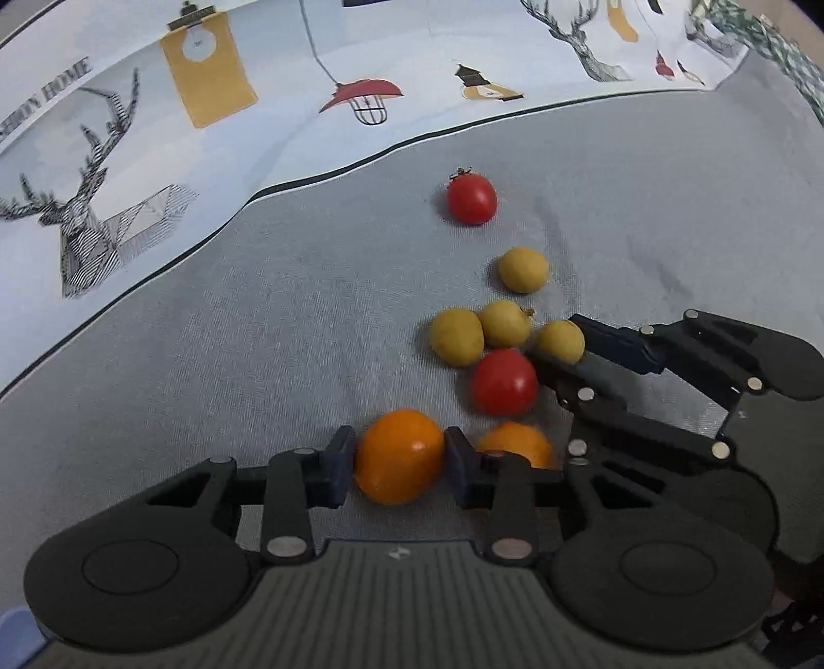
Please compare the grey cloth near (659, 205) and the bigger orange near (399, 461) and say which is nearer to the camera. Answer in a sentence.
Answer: Between the bigger orange near (399, 461) and the grey cloth near (659, 205), the nearer to the camera turns out to be the bigger orange.
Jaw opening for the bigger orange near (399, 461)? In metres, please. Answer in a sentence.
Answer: A grasp on the bigger orange near (399, 461) requires a jaw opening of about 0.031 metres.
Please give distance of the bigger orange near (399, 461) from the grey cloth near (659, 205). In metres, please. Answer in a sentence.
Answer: The grey cloth near (659, 205) lies at a distance from the bigger orange near (399, 461) of about 0.289 metres.
